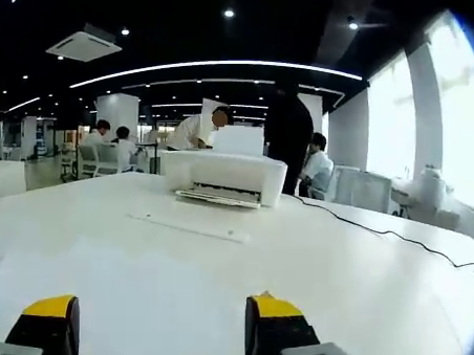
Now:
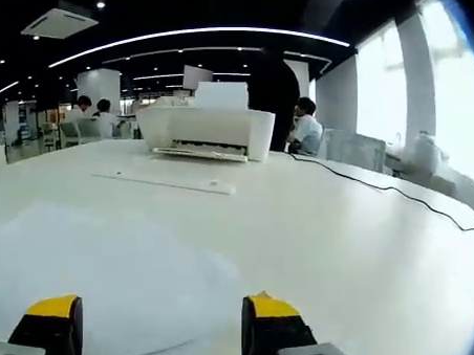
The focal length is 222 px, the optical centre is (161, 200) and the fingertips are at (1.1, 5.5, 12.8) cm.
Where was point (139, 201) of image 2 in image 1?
[167, 247]
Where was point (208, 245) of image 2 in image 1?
[224, 288]
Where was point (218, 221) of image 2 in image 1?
[233, 268]
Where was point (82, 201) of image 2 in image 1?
[116, 242]
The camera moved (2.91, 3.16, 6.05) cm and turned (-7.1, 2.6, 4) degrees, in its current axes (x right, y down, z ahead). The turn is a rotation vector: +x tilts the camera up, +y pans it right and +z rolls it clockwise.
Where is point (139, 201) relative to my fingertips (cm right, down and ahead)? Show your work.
Match in image 1: (167, 247)
Lens distortion: small
Without the rotation = (167, 247) rotated by (7.1, -2.6, -4) degrees = (159, 219)
Parallax in x = 159 - 139 = 20 px
Pixels from centre = 159 - 161 = -2 px
Depth = (focal length * move right - pixels from centre * move ahead) / parallax = (222 * 2.91 - (-2) * 6.05) / 20 = (646.02 - (-12.1)) / 20 = 658.12 / 20 = 32.9 cm
Right of the camera = (x - centre x) * depth / focal length = (139 - 161) * 32.9 / 222 = -3.3 cm
Down from the camera = (y - centre y) * depth / focal length = (201 - 200) * 32.9 / 222 = 0.1 cm
From the fingertips = (right, down, depth) - fingertips = (-3.3, 0.1, 32.9) - (1.1, 5.5, 12.8) = (-4.4, -5.4, 20.1) cm
Would the fingertips close on that exact spot? no
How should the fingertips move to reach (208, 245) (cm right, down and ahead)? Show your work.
Match in image 1: (224, 288)
Lens distortion: small
Without the rotation = (224, 288) rotated by (7.1, -2.6, -4) degrees = (216, 253)
Parallax in x = 216 - 208 = 8 px, too small to triangulate
Depth ~ 21.1 cm
Right of the camera ~ 4.6 cm
Down from the camera ~ 4.5 cm
From the fingertips = (right, down, depth) - fingertips = (4.6, 4.5, 21.1) - (1.1, 5.5, 12.8) = (3.5, -1.0, 8.3) cm
Would the fingertips close on that exact spot? no
